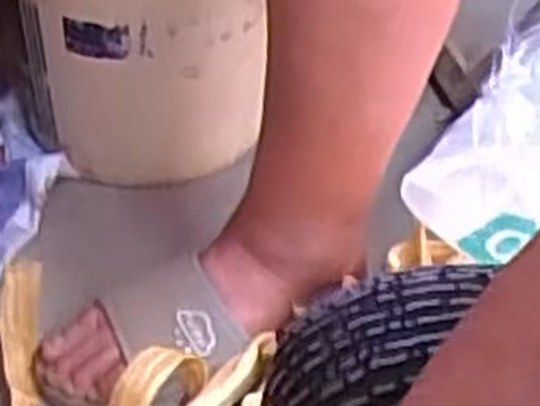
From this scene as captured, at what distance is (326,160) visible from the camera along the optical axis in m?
0.812

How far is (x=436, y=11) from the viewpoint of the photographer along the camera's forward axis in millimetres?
775

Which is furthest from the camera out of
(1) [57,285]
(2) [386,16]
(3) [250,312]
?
(1) [57,285]

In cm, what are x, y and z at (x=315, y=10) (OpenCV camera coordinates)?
(2.7, -11.6, 72.1)

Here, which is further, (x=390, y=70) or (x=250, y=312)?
(x=250, y=312)

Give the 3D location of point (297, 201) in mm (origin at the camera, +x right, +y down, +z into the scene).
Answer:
(19, -1, 826)

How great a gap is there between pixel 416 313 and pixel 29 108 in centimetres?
73.8

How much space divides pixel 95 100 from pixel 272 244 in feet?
0.751

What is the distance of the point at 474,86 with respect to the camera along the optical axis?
44.76 inches

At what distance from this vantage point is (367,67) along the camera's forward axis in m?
0.757

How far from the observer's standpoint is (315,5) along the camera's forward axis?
719 millimetres

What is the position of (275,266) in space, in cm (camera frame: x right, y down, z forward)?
(0.4, 4.4, 85.0)

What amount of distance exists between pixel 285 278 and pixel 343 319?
0.486m

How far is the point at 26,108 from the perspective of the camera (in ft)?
3.425

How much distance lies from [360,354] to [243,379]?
0.473 meters

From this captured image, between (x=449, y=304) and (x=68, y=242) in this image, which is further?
(x=68, y=242)

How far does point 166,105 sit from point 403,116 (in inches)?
9.41

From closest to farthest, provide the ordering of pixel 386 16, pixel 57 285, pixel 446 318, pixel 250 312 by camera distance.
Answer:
1. pixel 446 318
2. pixel 386 16
3. pixel 250 312
4. pixel 57 285

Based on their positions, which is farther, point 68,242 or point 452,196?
point 68,242

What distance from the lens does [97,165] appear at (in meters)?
1.033

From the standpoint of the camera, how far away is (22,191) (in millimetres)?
1003

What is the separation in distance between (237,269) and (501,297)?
0.572 meters

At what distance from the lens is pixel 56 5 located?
2.993ft
